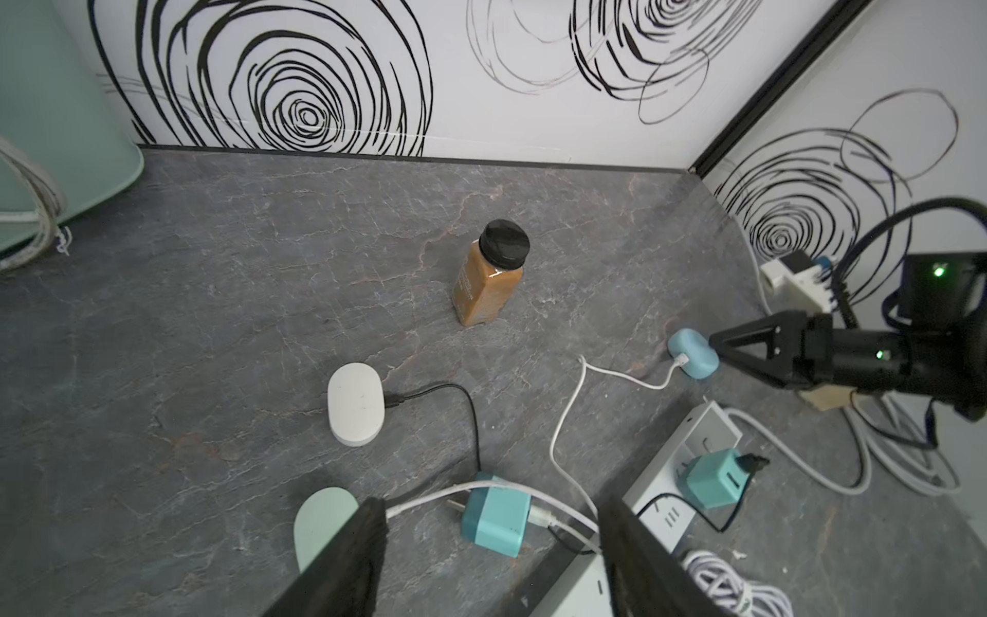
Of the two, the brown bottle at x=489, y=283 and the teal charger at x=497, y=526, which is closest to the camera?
the teal charger
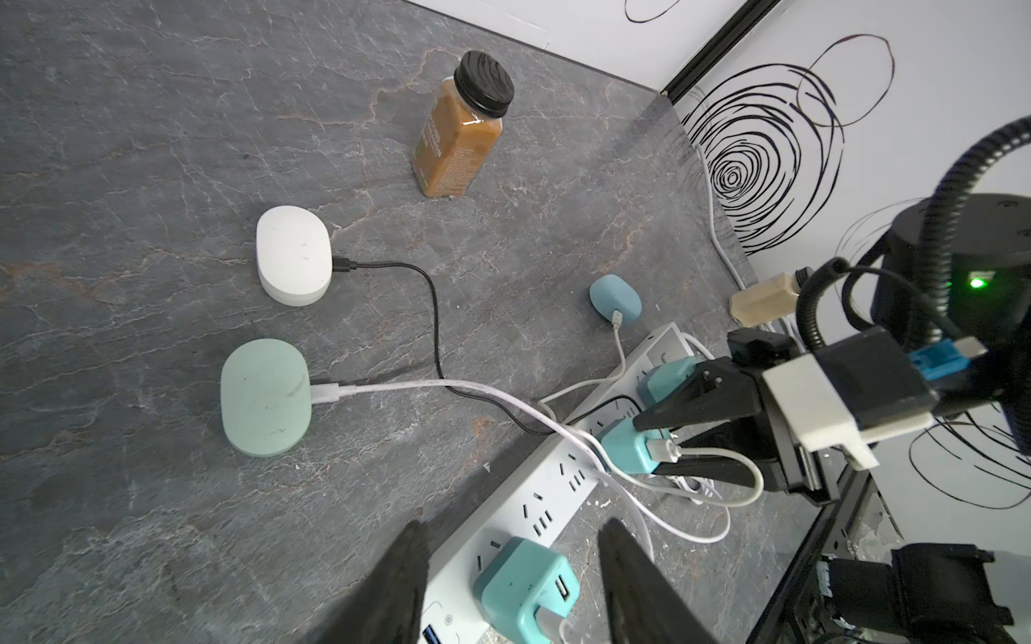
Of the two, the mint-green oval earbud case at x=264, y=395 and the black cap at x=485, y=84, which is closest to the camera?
the mint-green oval earbud case
